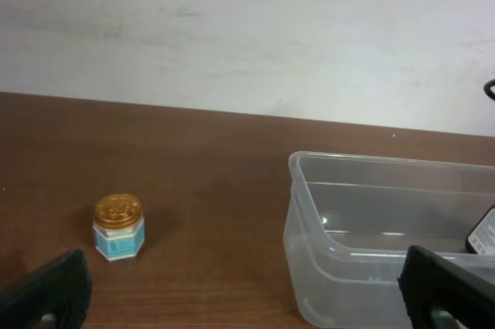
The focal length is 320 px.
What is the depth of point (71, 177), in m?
0.391
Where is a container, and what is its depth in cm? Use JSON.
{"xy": [374, 205], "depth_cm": 34.9}
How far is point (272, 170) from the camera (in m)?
0.471
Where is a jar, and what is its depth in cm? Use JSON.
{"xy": [119, 218], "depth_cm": 27.6}
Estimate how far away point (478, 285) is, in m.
0.069
